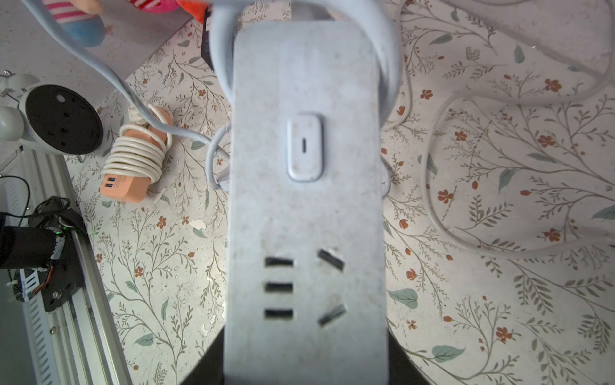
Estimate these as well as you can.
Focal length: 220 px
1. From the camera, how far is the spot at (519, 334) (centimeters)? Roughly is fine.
22
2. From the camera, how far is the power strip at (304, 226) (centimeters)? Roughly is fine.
6
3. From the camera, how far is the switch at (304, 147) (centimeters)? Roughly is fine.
6
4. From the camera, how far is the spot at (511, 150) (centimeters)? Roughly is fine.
27
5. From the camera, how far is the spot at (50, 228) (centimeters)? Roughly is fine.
39
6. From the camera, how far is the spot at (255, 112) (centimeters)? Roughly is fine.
7
